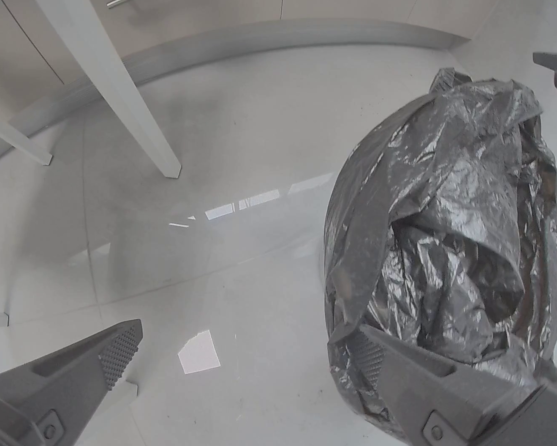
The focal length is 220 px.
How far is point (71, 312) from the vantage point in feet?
0.835

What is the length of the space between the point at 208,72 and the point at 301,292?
19.71 inches

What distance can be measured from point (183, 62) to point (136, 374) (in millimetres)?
634

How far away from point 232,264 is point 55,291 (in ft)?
1.103

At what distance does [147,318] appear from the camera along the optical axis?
0.280 meters

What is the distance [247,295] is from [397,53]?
81.9 cm

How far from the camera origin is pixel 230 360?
11.21 inches

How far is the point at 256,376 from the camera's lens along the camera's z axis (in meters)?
0.284

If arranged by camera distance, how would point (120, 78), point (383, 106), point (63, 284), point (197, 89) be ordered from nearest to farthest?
point (120, 78)
point (63, 284)
point (197, 89)
point (383, 106)

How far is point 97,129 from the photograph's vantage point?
34.7cm

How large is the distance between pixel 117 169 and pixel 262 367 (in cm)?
42.3

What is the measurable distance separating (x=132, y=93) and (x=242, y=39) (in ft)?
1.197

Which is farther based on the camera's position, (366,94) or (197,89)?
(366,94)

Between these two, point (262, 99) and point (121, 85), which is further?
point (262, 99)

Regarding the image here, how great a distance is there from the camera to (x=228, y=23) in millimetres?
318

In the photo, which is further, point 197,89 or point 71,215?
point 197,89

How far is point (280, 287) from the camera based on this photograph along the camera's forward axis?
12.74 inches

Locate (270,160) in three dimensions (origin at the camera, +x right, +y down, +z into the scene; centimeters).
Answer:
(-1.3, -11.0, 37.8)

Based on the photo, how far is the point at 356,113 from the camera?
1.442ft

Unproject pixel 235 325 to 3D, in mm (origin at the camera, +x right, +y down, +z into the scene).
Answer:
(-59, 151, 300)

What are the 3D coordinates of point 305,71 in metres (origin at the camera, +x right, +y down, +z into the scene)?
(0.076, -0.356, 0.457)

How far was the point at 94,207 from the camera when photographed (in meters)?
0.307

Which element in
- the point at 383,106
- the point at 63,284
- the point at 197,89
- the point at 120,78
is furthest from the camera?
the point at 383,106
